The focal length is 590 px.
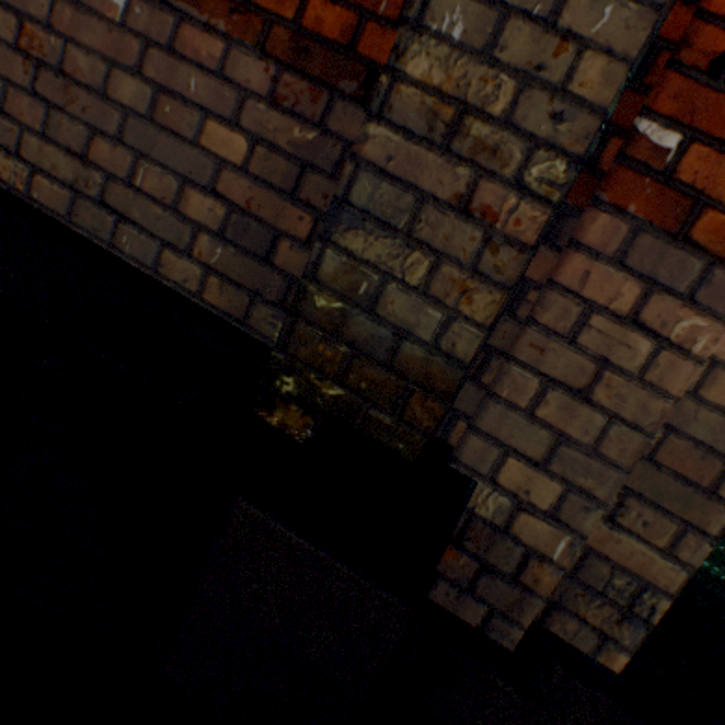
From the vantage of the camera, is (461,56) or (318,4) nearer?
(461,56)

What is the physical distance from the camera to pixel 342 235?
1.28m

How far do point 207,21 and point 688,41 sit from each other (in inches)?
44.1

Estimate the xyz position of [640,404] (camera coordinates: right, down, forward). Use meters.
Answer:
(0.59, 0.09, 1.20)

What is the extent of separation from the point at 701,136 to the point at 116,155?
4.77 feet

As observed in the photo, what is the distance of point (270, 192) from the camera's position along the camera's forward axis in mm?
1528

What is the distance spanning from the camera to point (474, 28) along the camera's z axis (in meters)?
1.08

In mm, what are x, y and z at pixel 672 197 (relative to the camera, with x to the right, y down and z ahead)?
(607, -322, 1093)

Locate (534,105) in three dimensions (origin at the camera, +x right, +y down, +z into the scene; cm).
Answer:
(33, -49, 107)

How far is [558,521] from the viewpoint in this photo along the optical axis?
1.32 meters

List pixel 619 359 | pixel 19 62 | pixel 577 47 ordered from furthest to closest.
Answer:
pixel 19 62 → pixel 619 359 → pixel 577 47

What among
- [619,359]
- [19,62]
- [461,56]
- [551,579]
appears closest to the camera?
[461,56]

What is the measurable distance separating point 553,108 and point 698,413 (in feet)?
2.50

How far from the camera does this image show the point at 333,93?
1.41 m

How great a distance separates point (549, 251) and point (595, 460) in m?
0.47

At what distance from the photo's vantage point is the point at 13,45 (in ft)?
5.67

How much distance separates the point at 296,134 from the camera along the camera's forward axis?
147 cm

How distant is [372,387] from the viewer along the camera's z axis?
1.33 meters

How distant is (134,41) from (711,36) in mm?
1371

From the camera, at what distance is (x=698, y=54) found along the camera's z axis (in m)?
1.02

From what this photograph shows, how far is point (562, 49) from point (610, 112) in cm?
18

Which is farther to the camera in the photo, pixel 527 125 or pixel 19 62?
pixel 19 62

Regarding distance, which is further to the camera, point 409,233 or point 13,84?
point 13,84
